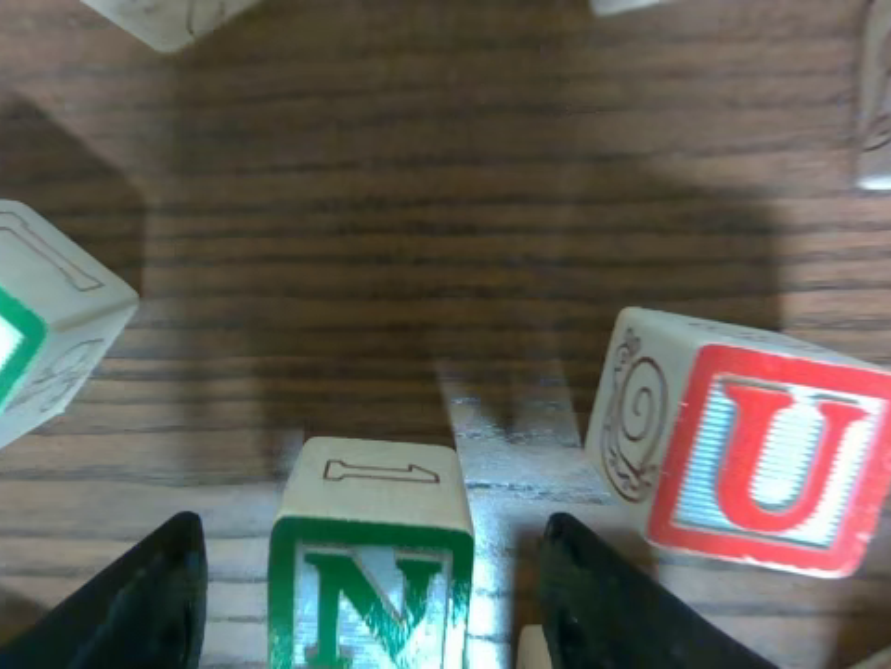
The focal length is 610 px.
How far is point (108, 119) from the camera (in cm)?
10.6
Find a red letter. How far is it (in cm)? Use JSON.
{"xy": [760, 400], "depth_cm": 7.9}
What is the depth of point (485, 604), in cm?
12.0
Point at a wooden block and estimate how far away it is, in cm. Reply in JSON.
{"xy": [372, 536], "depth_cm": 8.5}
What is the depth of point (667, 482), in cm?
8.2
